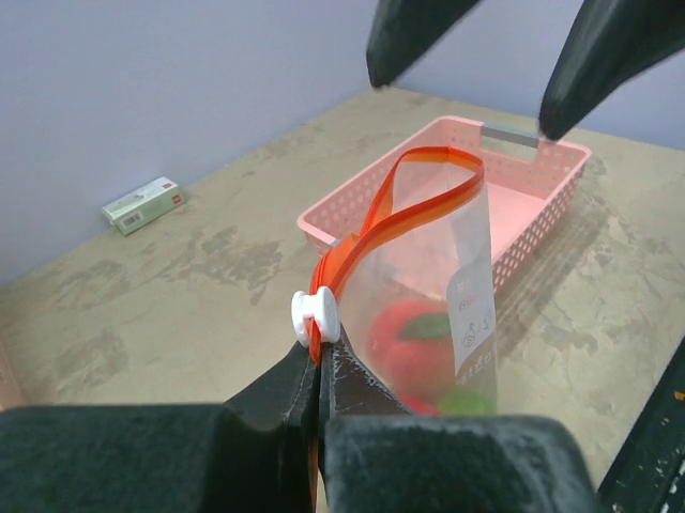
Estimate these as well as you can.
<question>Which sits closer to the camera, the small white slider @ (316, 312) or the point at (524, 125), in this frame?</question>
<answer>The small white slider @ (316, 312).</answer>
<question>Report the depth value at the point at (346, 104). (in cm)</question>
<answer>Roughly 88 cm.</answer>
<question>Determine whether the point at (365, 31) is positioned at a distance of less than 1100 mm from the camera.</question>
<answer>Yes.</answer>
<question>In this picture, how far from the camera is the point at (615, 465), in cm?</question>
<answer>Roughly 31 cm.</answer>
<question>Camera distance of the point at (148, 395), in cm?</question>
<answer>Roughly 42 cm.</answer>
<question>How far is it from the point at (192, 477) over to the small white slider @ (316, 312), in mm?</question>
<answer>Roughly 81 mm.</answer>
